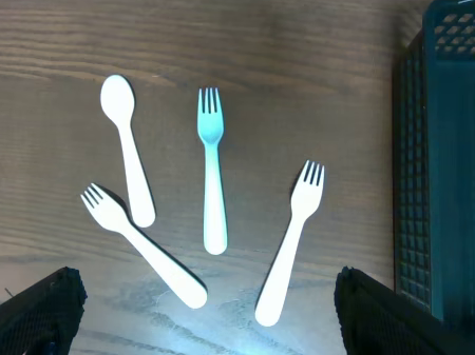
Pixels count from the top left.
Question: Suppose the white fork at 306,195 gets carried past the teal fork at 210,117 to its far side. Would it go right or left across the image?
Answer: left

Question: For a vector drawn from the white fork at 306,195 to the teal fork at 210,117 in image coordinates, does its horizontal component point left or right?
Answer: left

